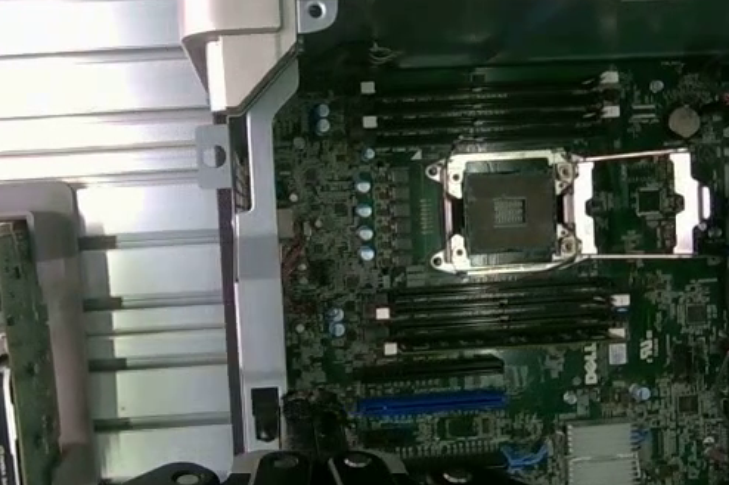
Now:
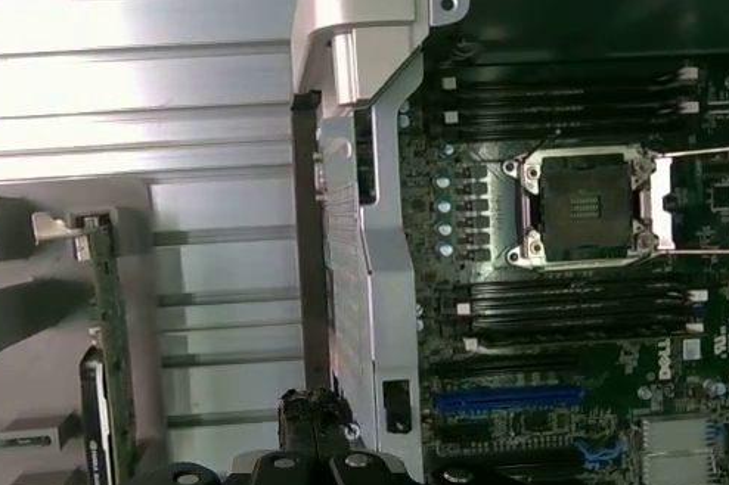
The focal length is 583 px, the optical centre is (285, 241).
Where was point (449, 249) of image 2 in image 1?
[370, 254]
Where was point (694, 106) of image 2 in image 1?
[615, 111]
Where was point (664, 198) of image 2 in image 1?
[588, 202]
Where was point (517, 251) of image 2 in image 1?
[440, 255]
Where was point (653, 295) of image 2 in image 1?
[577, 300]
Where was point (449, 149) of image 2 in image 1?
[370, 153]
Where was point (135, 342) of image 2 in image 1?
[60, 346]
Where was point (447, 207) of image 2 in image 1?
[368, 211]
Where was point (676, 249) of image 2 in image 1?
[599, 254]
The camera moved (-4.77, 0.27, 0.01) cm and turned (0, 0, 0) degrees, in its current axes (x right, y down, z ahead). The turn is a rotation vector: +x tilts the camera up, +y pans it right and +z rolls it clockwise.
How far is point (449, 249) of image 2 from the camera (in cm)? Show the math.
In image 1: (370, 254)
Lens distortion: small
Without the rotation = (370, 254) rotated by (0, 0, 0) degrees = (370, 254)
Shift in x = 370 − 449 = -79 px
Pixels from centre = 370 − 285 = 85 px
Depth = (focal length × move right − pixels from centre × move ahead) / shift = (583 × (-4.77) − 85 × 0.01) / (-79) = (-2780.91 − 0.85) / (-79) = -2781.76 / (-79) = 35.2 cm
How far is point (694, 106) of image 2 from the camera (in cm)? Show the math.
In image 1: (615, 111)
Lens distortion: small
Without the rotation = (615, 111) rotated by (0, 0, 0) degrees = (615, 111)
Shift in x = 615 − 694 = -79 px
Pixels from centre = 615 − 285 = 330 px
Depth = (focal length × move right − pixels from centre × move ahead) / shift = (583 × (-4.77) − 330 × 0.01) / (-79) = (-2780.91 − 3.3) / (-79) = -2784.21 / (-79) = 35.2 cm
